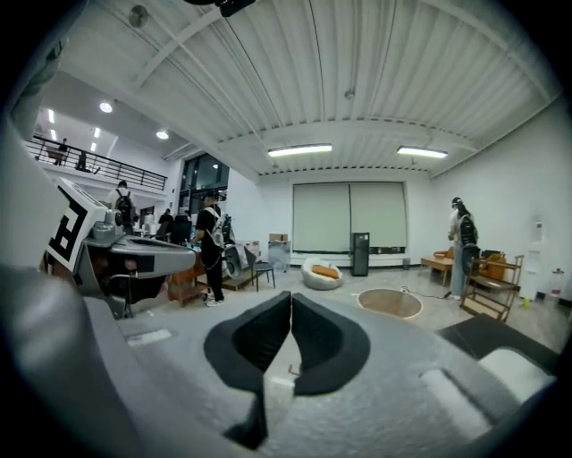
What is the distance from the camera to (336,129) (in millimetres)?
1915

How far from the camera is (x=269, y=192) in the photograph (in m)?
4.375

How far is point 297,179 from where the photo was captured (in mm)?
4155

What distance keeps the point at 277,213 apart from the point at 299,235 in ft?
3.290

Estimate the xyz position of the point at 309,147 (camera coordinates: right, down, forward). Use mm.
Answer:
(366, -1376, 2222)

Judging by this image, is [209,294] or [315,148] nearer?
[209,294]

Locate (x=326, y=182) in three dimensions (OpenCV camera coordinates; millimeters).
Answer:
(1174, -1291, 4071)

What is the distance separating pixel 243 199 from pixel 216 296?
11.567 ft

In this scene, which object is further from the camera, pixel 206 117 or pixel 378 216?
pixel 378 216

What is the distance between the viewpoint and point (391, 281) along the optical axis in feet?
8.098

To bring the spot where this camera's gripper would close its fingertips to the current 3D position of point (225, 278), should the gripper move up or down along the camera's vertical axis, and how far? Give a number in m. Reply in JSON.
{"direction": "down", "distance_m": 1.034}

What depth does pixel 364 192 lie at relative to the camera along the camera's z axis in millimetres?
3797

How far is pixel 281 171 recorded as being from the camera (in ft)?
13.421

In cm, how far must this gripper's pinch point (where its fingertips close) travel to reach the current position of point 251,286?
274.1

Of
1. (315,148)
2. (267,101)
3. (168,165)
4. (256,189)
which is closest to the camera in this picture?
(267,101)

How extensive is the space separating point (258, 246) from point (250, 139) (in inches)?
121.31

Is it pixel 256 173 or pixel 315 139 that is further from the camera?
pixel 256 173

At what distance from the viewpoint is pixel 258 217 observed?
442.1 centimetres

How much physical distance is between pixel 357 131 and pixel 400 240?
3.452 metres

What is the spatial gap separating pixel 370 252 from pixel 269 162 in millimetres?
3935

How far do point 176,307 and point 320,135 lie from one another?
12.299 ft

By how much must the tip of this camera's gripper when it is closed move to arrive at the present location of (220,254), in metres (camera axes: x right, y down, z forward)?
(-0.923, 0.358, 1.584)

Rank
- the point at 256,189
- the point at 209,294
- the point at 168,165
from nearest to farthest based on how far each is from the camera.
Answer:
the point at 209,294
the point at 256,189
the point at 168,165

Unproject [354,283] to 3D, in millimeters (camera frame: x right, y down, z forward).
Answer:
(1396, 1267, 2610)

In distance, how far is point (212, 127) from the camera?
1.956 meters

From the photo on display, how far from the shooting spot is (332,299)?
200.1 centimetres

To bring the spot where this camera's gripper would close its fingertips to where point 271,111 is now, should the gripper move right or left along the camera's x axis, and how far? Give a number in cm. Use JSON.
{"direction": "left", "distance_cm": 27.3}
